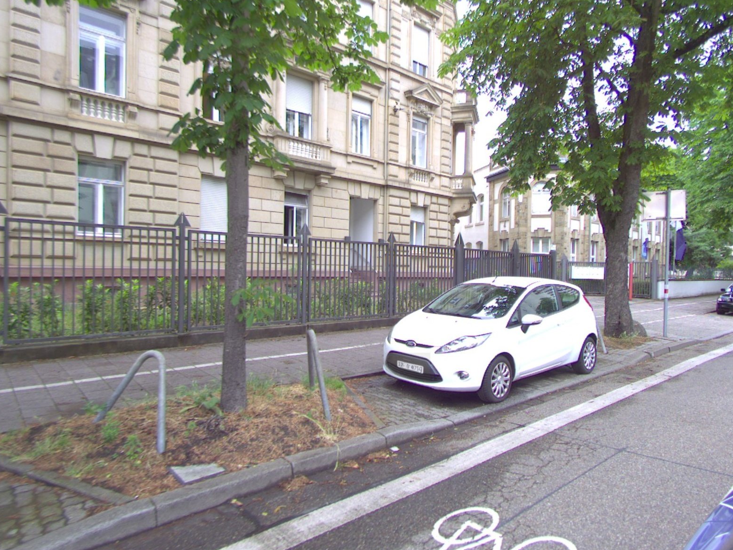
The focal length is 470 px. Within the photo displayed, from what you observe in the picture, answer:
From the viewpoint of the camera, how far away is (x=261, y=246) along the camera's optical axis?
15.5 m

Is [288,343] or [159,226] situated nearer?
[159,226]

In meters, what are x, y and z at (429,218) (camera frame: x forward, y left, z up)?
(20.95, -2.79, 2.43)

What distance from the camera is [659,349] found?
358 inches

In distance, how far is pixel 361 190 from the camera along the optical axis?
18384 millimetres

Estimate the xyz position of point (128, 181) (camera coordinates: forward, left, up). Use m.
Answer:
(12.63, 6.50, 2.47)

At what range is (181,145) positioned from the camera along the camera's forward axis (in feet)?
15.2

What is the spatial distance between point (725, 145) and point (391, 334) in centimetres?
2256

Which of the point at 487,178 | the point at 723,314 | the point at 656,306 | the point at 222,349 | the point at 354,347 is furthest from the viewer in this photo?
the point at 487,178

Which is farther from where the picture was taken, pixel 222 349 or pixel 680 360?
pixel 680 360

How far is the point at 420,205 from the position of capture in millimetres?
20768

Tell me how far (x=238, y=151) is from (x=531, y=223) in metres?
28.7

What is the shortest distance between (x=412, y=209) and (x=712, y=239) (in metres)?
40.4

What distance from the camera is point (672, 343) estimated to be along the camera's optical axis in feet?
32.2

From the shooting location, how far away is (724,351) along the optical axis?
9441 mm

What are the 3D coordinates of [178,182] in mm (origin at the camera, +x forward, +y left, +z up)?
(13537, 5502, 2596)

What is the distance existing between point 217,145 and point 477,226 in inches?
1335

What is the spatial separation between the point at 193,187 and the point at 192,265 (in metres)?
2.26

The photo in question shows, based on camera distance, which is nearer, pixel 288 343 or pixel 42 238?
pixel 288 343

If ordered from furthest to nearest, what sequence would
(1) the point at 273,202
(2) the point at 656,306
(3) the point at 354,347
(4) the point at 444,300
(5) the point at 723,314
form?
(2) the point at 656,306 → (5) the point at 723,314 → (1) the point at 273,202 → (3) the point at 354,347 → (4) the point at 444,300

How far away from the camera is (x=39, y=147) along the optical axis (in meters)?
11.3

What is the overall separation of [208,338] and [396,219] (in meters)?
12.4

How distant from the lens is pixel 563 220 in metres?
29.7
